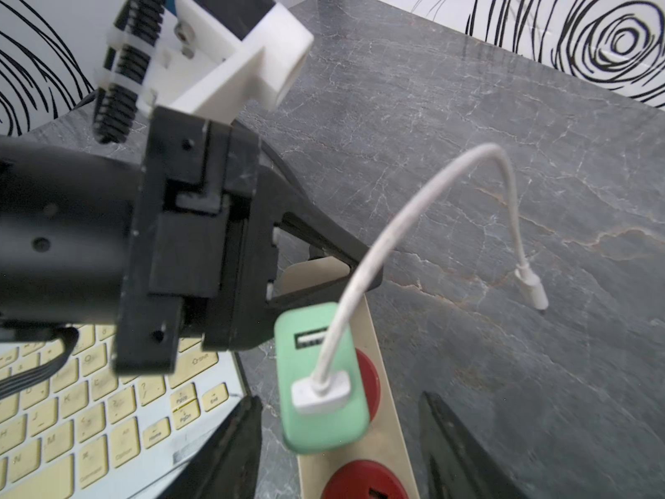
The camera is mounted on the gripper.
the beige power strip offset from gripper (L/R)	right by 16 millimetres
tool-frame planar end effector move to the yellow keyboard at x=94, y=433	left by 136 millimetres / down by 66 millimetres
jaw tips to the yellow keyboard forward along the approach axis	31 millimetres
distance from camera to the beige power strip	116 millimetres
